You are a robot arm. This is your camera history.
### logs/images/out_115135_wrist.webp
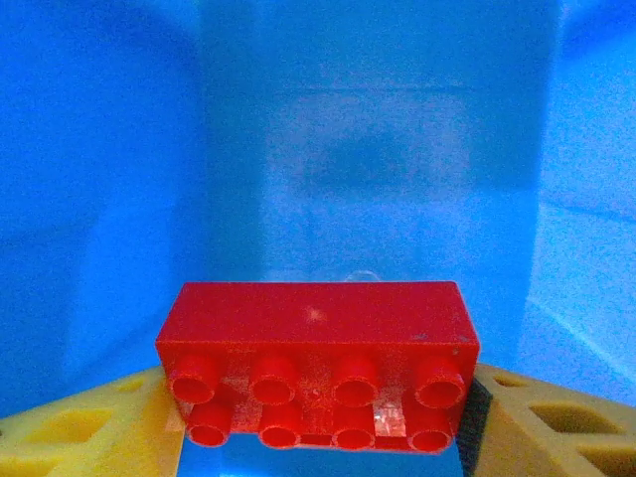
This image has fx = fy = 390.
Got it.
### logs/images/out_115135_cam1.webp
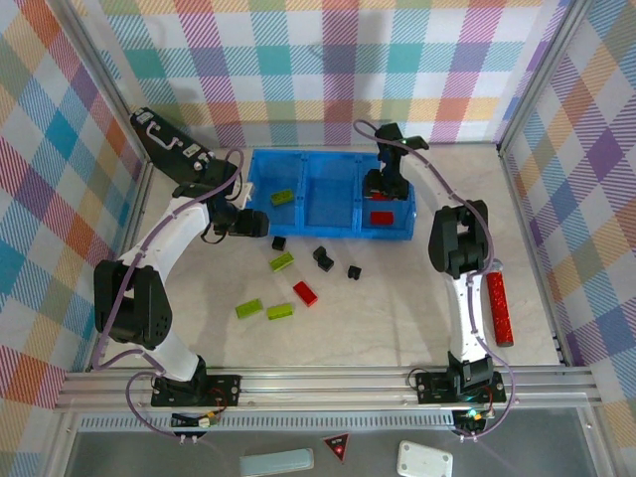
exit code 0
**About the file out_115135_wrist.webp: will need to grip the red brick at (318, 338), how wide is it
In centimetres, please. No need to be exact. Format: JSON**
{"value_cm": 4}

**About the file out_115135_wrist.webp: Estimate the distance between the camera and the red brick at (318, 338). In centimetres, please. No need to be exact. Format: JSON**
{"value_cm": 7}

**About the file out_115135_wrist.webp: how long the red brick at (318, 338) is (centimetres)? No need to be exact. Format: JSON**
{"value_cm": 6}

